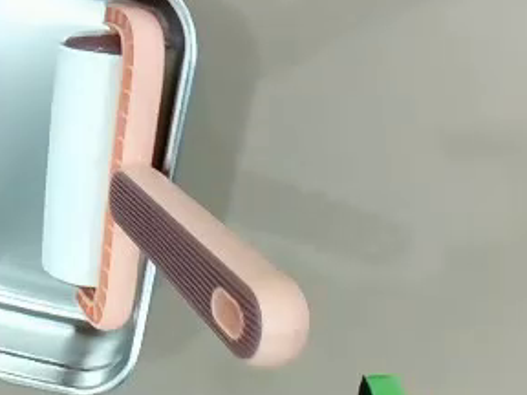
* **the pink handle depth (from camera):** 19.4 centimeters
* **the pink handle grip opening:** 2.5 centimeters
